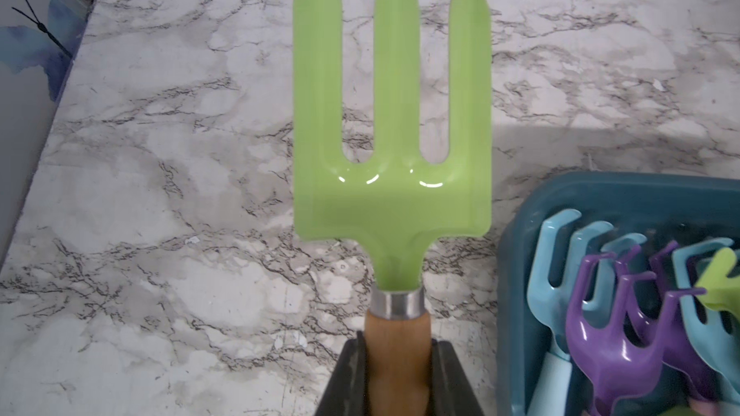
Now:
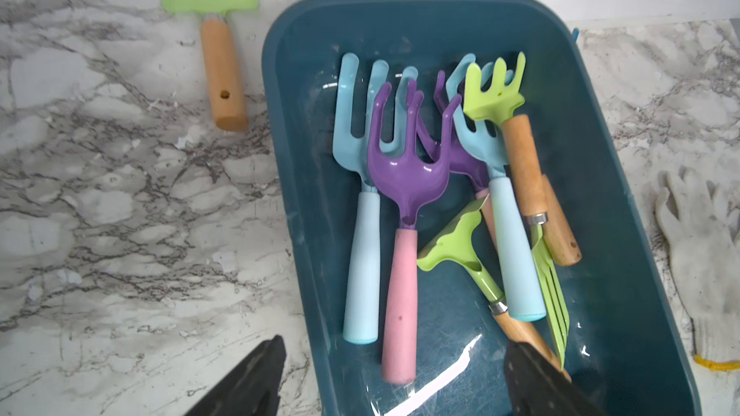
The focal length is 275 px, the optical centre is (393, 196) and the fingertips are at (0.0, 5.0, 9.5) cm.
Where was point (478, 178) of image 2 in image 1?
[697, 379]
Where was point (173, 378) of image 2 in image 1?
out of view
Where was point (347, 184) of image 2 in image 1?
[536, 331]
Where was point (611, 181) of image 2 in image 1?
out of view
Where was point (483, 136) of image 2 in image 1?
[716, 330]
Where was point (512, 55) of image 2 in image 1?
out of view
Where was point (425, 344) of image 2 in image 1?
out of view
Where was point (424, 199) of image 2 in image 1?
[626, 391]
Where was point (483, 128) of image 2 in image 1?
[717, 320]
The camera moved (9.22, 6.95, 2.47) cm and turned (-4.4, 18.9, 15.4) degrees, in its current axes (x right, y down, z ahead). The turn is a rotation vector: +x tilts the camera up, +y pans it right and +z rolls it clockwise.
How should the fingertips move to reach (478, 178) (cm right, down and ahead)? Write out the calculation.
Match in image 1: (697, 379)
Lens distortion: small
Without the rotation = (697, 379) rotated by (4.4, -18.9, -15.4) degrees = (563, 258)
Shift in x = 563 - 478 = 85 px
Pixels from centre = 563 - 393 = 170 px
Depth = (focal length × move right - pixels from centre × move ahead) / shift = (275 × 9.22 - 170 × 2.47) / 85 = (2535.5 - 419.9) / 85 = 2115.6 / 85 = 24.9 cm
Right of the camera = (x - centre x) × depth / focal length = (478 - 393) × 24.9 / 275 = 7.7 cm
Down from the camera = (y - centre y) × depth / focal length = (178 - 196) × 24.9 / 275 = -1.6 cm
From the fingertips = (right, down, depth) - fingertips = (7.7, -1.6, 24.9) - (0.0, 5.0, 9.5) = (7.7, -6.6, 15.4) cm
Between the fingers? no
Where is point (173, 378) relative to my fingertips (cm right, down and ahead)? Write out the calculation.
Match in image 1: out of view, so can't triangulate
Estimated depth ≈ 17.9 cm
Right of the camera ≈ -14.4 cm
Down from the camera ≈ 11.1 cm
From the fingertips = (right, down, depth) - fingertips = (-14.4, 11.1, 17.9) - (0.0, 5.0, 9.5) = (-14.4, 6.1, 8.4) cm
Between the fingers? no
